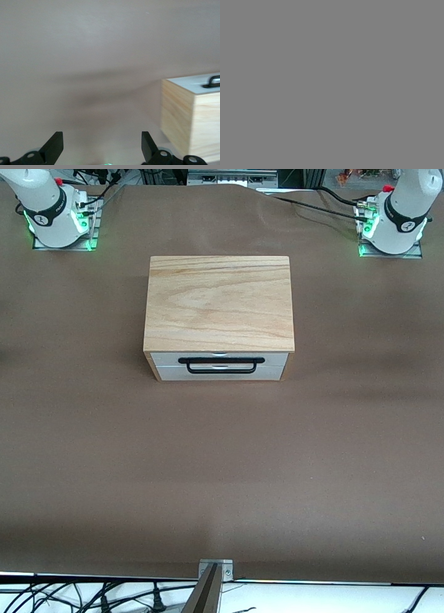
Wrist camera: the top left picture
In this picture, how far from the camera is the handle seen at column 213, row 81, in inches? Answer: 16.6
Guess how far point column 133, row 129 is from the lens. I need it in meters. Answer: 0.637
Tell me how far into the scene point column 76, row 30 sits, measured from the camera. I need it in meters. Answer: 0.482
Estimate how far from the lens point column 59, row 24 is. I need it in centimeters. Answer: 47.1
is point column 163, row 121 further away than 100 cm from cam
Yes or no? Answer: No
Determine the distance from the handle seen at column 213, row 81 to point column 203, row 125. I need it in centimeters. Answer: 14.5
